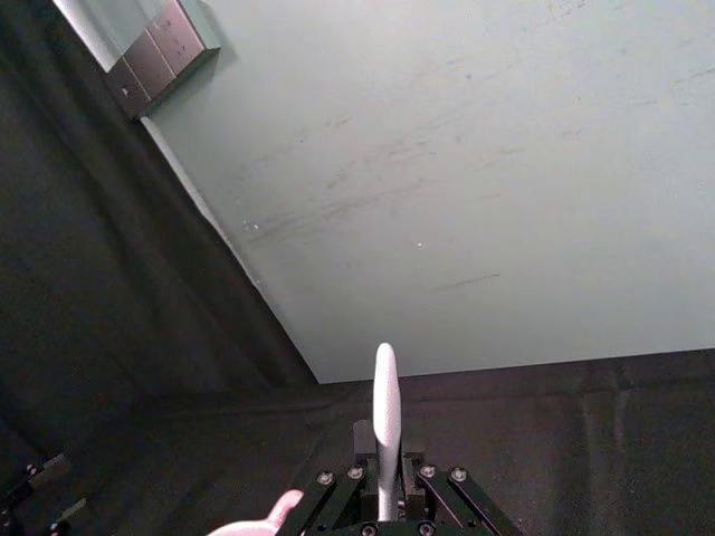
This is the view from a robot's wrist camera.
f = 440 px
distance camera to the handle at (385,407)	151 mm
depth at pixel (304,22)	649 mm
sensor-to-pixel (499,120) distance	604 mm
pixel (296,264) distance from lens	909 mm
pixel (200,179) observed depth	906 mm
